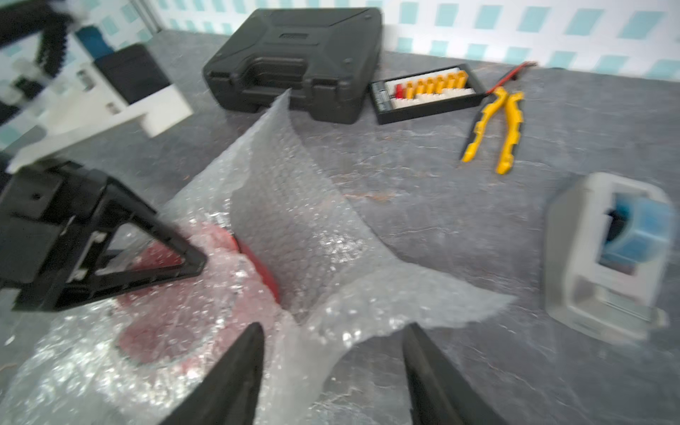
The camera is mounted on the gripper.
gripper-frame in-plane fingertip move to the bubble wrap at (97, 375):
Left 0.150 m, down 0.069 m.
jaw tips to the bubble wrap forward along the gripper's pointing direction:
0.026 m.
